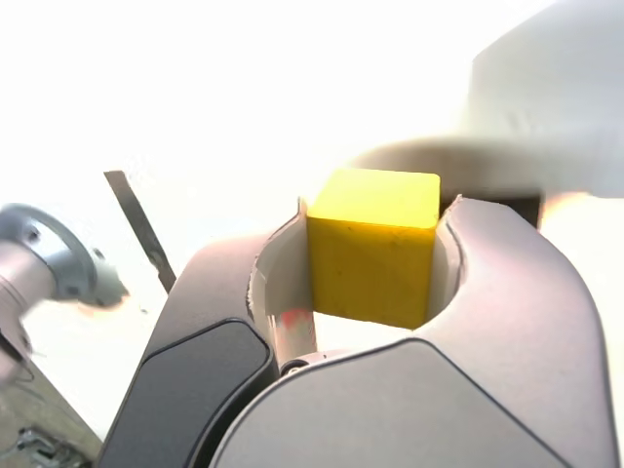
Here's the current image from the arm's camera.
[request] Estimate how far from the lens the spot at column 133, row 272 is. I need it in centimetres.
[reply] 33.8 centimetres
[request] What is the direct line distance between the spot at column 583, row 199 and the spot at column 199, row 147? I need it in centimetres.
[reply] 22.7 centimetres
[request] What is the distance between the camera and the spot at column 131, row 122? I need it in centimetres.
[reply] 25.1 centimetres
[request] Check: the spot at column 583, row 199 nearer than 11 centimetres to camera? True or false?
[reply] False
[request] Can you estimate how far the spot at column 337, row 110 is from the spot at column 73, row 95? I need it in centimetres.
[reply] 17.9 centimetres
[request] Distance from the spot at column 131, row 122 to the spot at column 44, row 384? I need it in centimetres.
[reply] 283.5 centimetres
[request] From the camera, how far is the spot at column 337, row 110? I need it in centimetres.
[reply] 21.1 centimetres
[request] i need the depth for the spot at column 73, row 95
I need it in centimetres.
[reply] 25.1 centimetres
